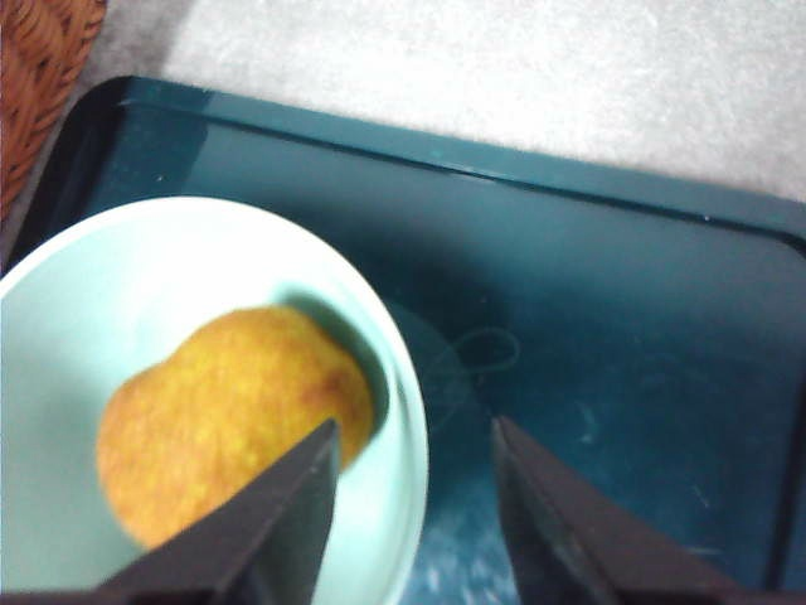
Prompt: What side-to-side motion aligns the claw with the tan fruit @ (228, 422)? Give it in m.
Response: 0.045 left

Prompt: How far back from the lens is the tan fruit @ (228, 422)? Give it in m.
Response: 0.135

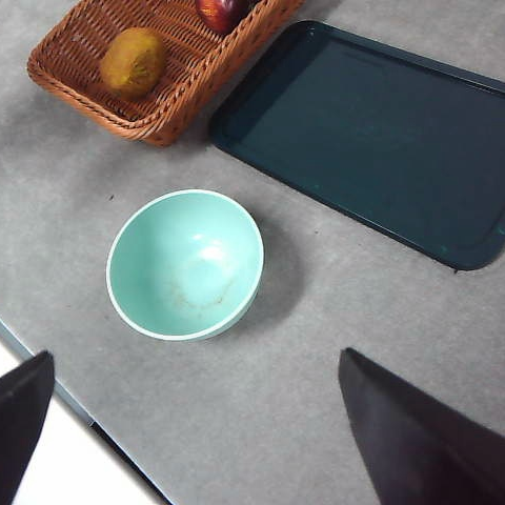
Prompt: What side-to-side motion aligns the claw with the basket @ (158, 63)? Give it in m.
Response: 0.037 left

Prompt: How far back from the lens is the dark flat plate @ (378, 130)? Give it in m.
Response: 0.402

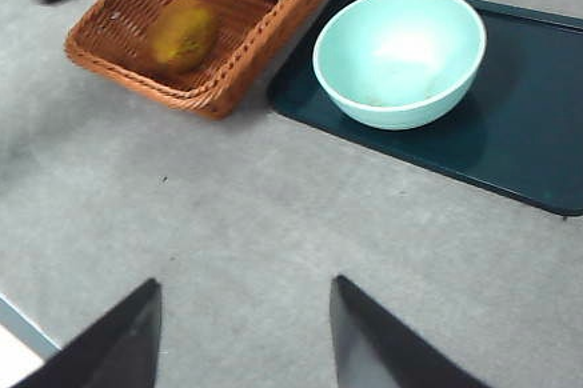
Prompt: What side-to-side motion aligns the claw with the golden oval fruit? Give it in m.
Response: 0.052 left

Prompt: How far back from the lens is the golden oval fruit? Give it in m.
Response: 0.526

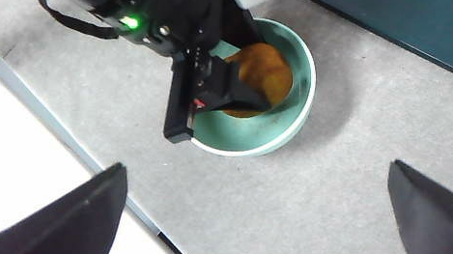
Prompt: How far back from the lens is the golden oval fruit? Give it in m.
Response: 0.333

